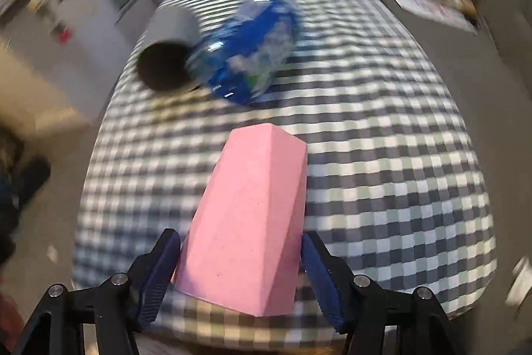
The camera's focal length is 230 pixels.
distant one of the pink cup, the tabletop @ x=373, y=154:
tabletop
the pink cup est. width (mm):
54
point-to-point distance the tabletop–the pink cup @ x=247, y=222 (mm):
118
